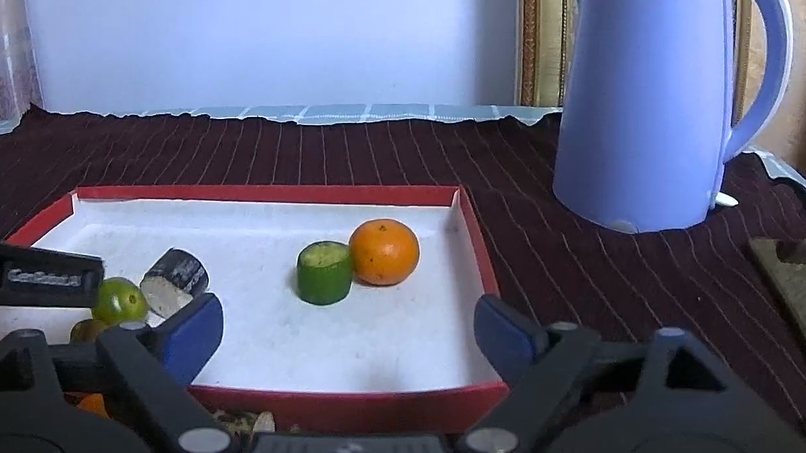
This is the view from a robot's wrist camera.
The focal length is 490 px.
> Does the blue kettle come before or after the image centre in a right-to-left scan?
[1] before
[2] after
1
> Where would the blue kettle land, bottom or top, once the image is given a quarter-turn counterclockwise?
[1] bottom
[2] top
2
